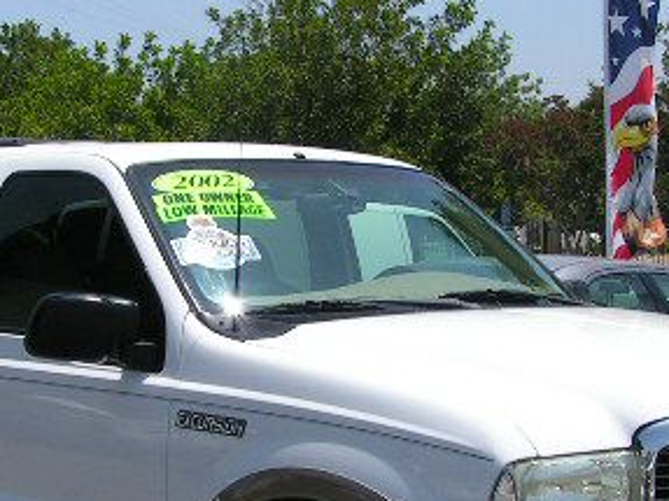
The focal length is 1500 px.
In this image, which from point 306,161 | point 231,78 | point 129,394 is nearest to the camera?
point 129,394

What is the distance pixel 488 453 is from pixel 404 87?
26.8 metres

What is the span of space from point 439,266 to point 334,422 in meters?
1.36

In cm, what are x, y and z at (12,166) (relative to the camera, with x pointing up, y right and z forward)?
(30, -117, 545)

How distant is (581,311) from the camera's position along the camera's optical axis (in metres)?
5.14

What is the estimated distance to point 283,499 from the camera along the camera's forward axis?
4.19 metres

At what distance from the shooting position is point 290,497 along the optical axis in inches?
163

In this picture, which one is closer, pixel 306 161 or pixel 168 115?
pixel 306 161

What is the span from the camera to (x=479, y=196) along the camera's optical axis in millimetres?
32720

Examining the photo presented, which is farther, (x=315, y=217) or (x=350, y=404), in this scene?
(x=315, y=217)

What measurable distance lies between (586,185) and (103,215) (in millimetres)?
45589

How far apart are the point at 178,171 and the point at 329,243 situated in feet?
1.87

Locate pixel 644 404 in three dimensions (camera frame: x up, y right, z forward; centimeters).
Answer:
(-40, 80, 388)

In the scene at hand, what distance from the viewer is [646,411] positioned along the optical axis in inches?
152

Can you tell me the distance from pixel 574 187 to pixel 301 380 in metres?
46.7

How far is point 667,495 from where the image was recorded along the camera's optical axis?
383cm

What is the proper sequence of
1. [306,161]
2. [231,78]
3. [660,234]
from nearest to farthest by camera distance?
[306,161] < [660,234] < [231,78]

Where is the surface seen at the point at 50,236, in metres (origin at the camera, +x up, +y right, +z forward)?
(0.05, -0.99, 5.20)

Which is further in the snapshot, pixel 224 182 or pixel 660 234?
pixel 660 234

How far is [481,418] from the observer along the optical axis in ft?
12.5

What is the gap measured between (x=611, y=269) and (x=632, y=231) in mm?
4723

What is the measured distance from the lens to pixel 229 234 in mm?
4913

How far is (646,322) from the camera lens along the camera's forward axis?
4.96 meters
